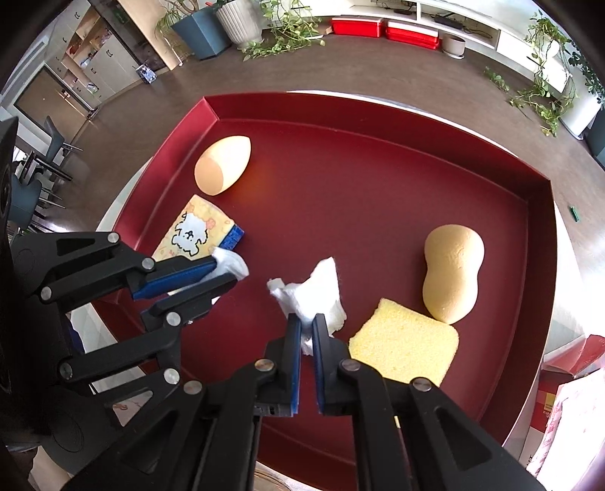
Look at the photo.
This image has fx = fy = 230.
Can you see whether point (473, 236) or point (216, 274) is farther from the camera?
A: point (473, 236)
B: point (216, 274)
B
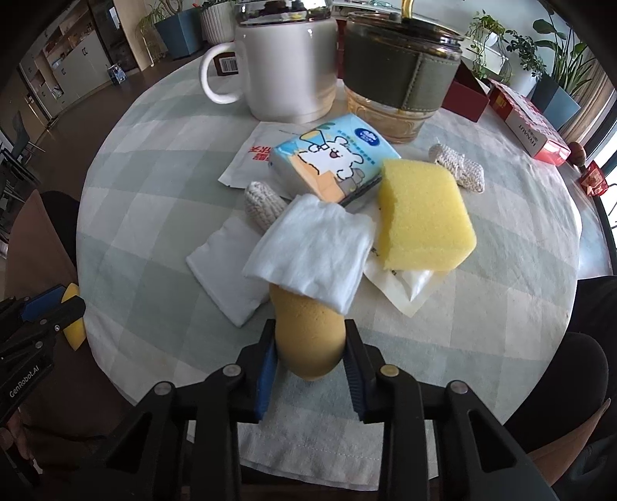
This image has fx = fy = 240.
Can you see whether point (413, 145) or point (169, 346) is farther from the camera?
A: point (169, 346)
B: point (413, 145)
B
